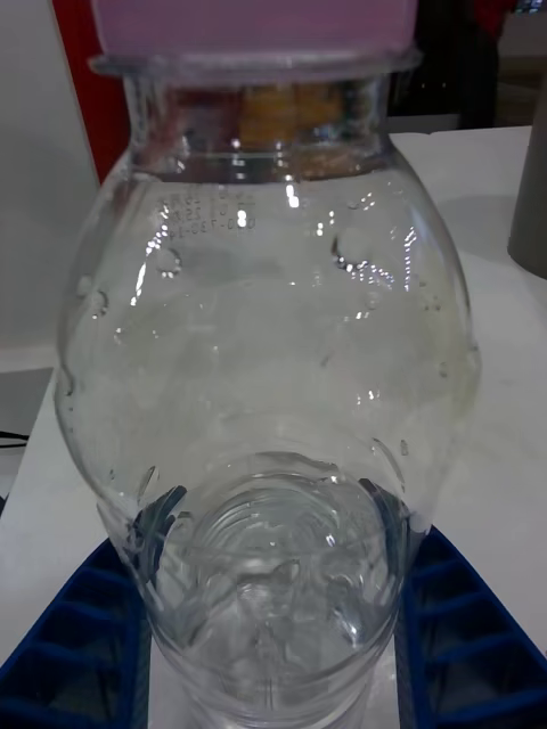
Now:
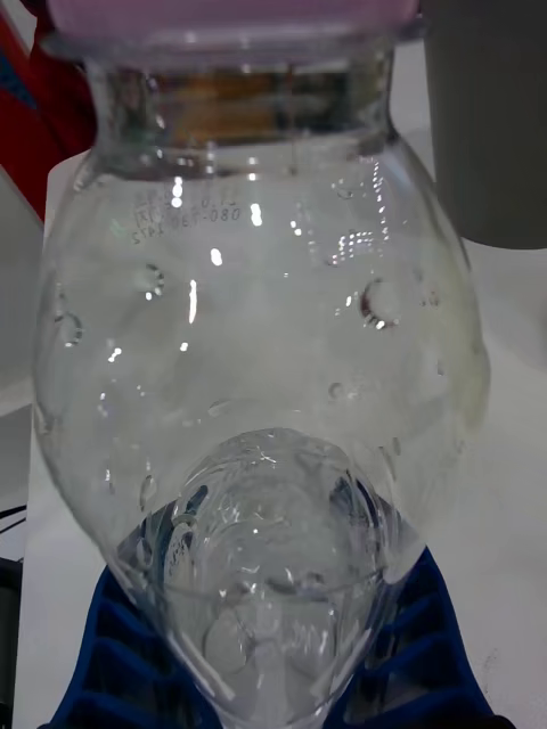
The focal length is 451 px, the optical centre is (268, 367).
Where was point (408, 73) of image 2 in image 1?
[480, 158]
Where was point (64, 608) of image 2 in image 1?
[72, 477]
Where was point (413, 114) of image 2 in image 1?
[484, 184]
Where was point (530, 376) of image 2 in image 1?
out of view
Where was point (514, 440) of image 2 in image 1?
out of view
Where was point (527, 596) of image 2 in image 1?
out of view
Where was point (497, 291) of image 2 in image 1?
out of view
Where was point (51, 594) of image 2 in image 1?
[60, 461]
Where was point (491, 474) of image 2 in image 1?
out of view
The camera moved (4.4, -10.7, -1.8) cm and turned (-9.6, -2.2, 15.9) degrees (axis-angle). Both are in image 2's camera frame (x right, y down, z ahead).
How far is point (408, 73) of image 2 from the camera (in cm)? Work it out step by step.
In image 1: (480, 158)
Lens distortion: too large to triangulate
Depth by eye ~ 67.4 cm
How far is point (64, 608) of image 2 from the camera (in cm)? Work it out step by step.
In image 1: (72, 477)
Lens distortion: small
Corrected for the turn = (72, 477) rotated by (9.6, 2.2, -15.9) degrees = (124, 444)
Disparity in y = 444 - 608 = -164 px
Pixels from centre = 444 - 367 = 77 px
Depth = (focal length * move down - pixels from centre * move ahead) / disparity = (451 * (-10.7) - 77 * (-1.8)) / (-164) = (-4825.7 - (-138.6)) / (-164) = -4687.1 / (-164) = 28.6 cm
